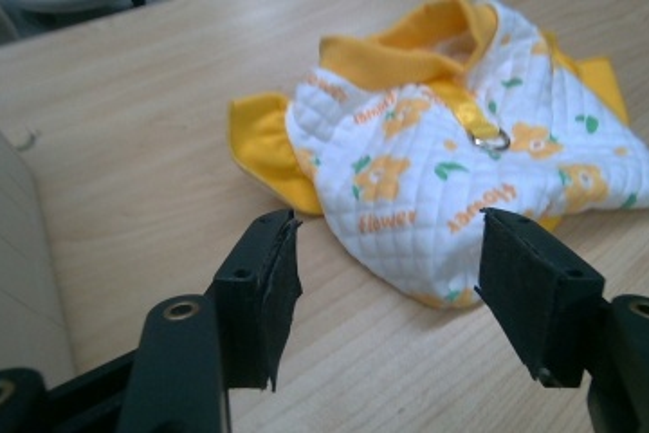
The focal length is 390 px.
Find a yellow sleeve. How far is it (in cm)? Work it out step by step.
Pixel: (260, 147)
Edge pixels: (250, 97), (282, 199)
Apparent size = √((282 - 250)² + (199 - 97)²) = 107 px
Real size ≈ 5.5 cm
Distance from the camera = focal length × real size / apparent size = 390 × 5.5 / 107 = 20.0 cm
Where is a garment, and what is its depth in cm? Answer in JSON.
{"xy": [361, 150], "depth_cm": 20.6}
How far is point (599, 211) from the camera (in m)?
0.216
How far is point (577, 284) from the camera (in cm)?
6.9
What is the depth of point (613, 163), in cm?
19.0
